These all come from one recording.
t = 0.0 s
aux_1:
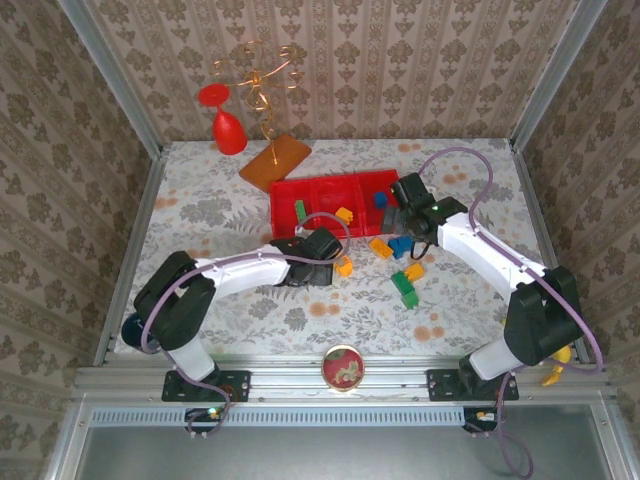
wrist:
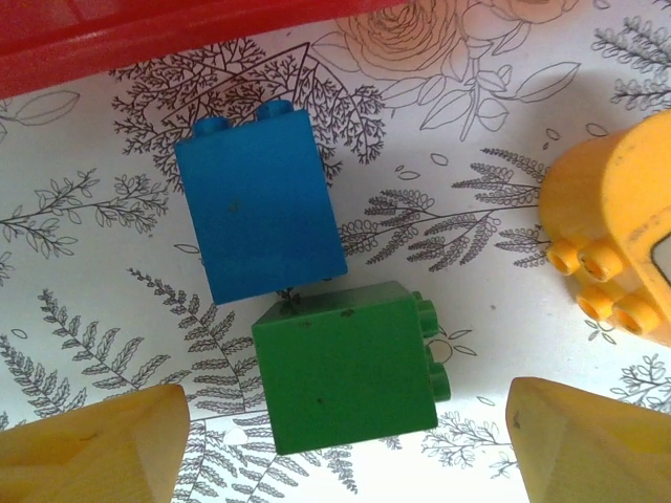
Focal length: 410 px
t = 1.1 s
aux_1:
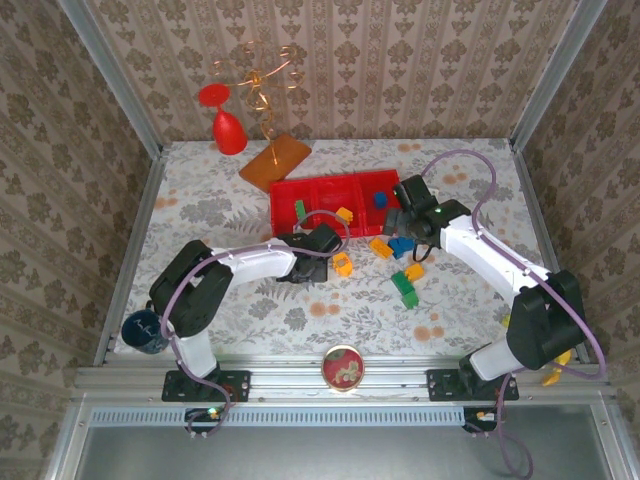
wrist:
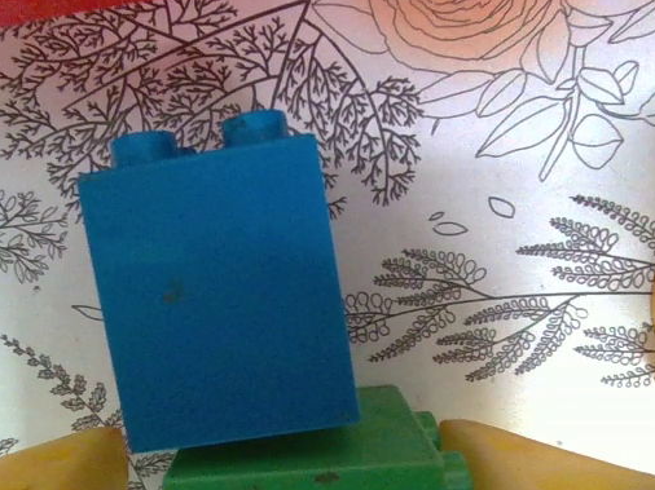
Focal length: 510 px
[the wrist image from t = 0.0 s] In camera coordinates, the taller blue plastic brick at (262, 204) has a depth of 9cm.
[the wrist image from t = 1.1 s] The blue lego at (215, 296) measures 3cm across.
